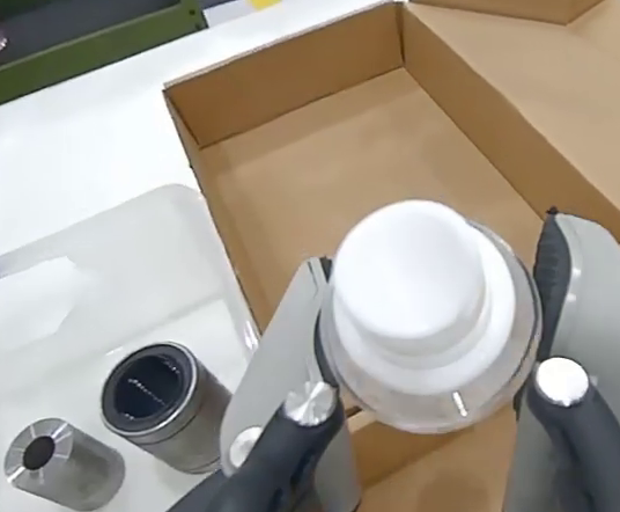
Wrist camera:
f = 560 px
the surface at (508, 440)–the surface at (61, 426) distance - 24 centimetres
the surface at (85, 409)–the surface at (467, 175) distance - 31 centimetres
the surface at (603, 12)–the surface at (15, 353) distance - 60 centimetres
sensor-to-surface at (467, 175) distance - 43 centimetres
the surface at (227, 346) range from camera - 40 centimetres
